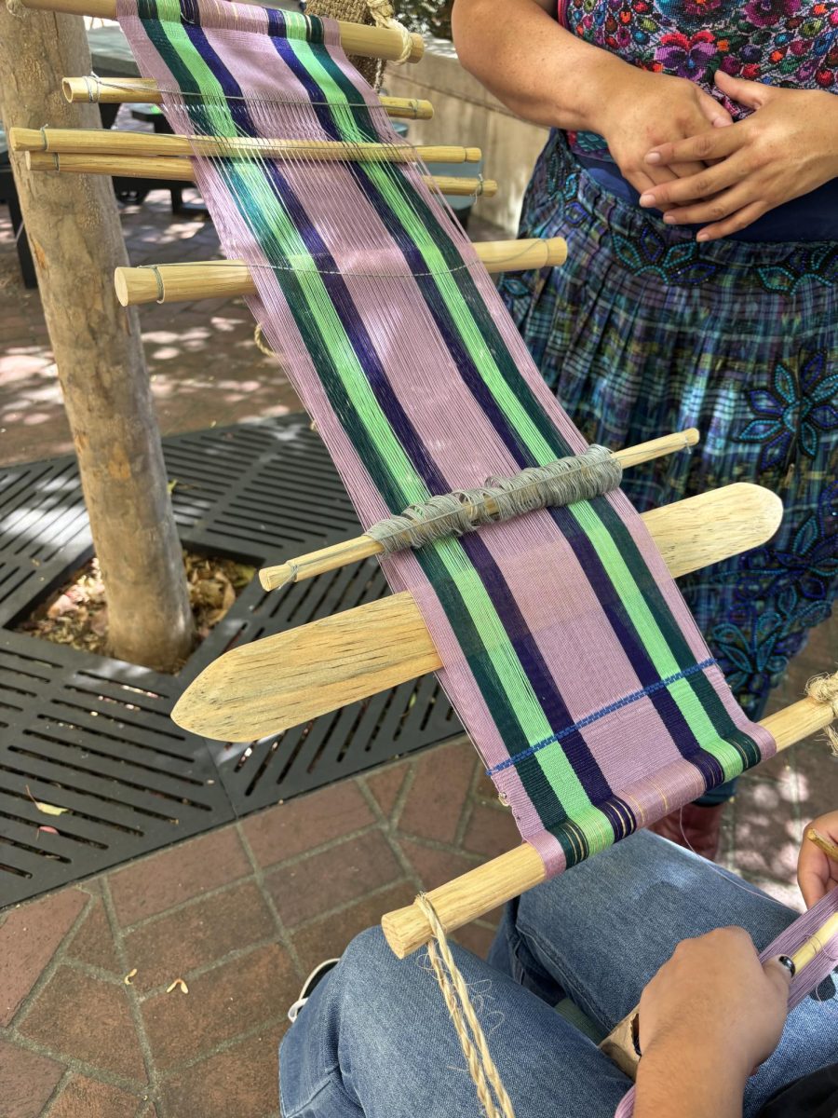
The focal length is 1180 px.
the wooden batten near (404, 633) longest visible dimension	49 cm
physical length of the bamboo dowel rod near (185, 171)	39 cm
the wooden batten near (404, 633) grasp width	6 cm
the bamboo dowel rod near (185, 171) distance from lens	102 cm
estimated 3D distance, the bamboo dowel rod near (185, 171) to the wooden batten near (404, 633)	45 cm
